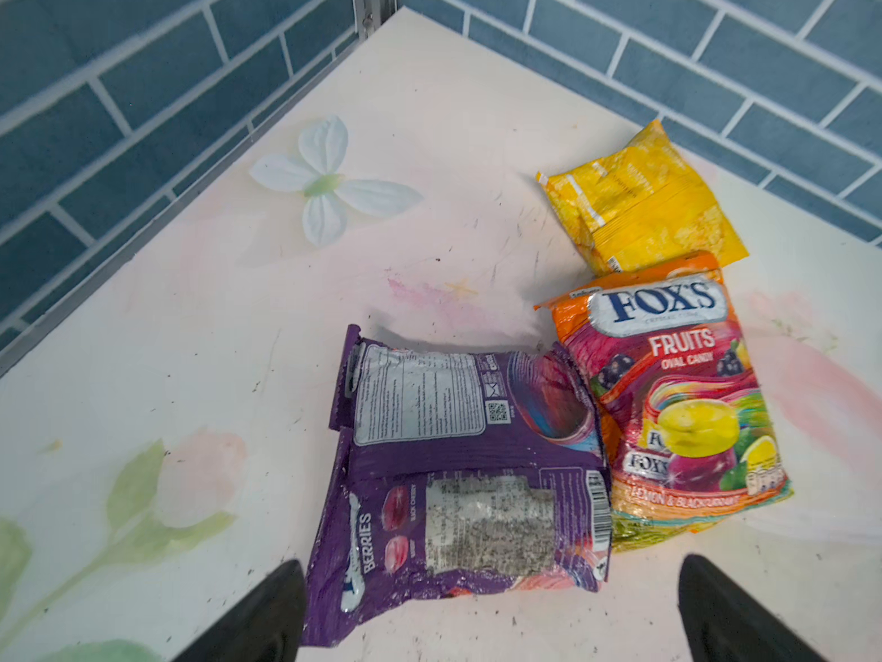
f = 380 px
Suppose a light puff of air blows the purple packet at [461, 454] slightly toward the camera's right. Do the purple packet at [461, 454] and the yellow packet at [639, 200] end up closer together or further apart?
Closer together

Which way, left or right, would the purple packet at [461, 454] travel in the picture if someone kicked it straight at the yellow packet at [639, 200]?
Right

